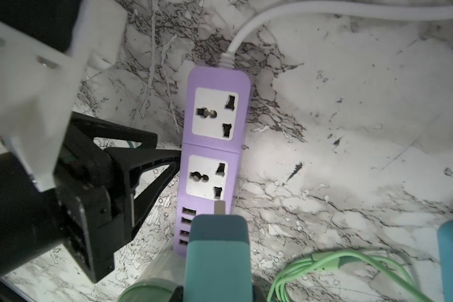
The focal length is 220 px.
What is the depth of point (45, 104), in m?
0.096
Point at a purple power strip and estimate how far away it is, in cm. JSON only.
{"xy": [219, 87], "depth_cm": 15.7}
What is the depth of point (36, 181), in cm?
10.7
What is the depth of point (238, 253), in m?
0.086
